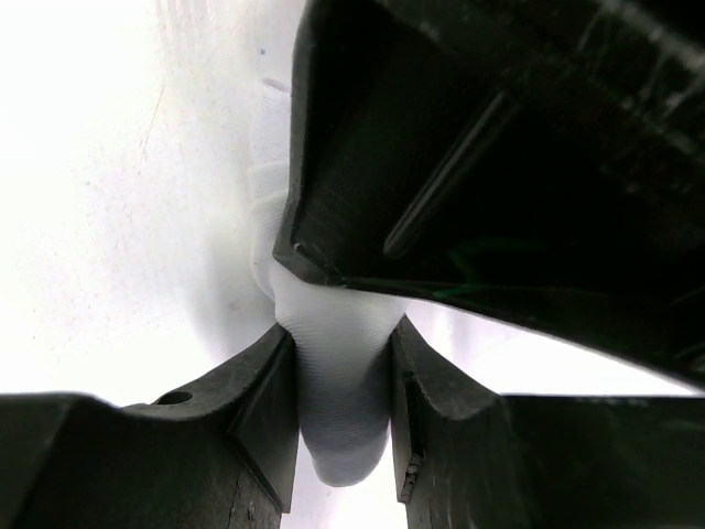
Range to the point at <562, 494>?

Around 0.030 m

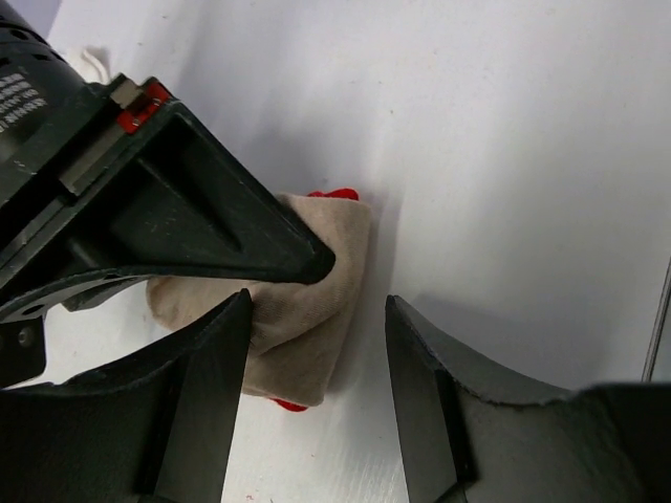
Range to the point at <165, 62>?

Around 0.336 m

